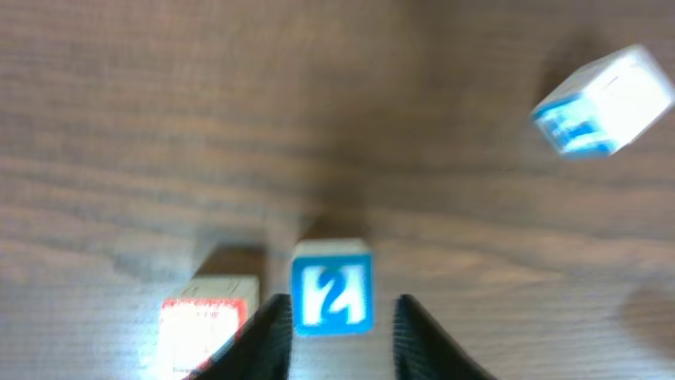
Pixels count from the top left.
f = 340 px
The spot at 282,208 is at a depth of 15 centimeters.
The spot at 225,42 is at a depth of 15 centimeters.
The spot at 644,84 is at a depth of 14 centimeters.
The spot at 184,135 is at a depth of 15 centimeters.
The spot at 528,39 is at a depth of 16 centimeters.
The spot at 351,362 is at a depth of 16 centimeters.
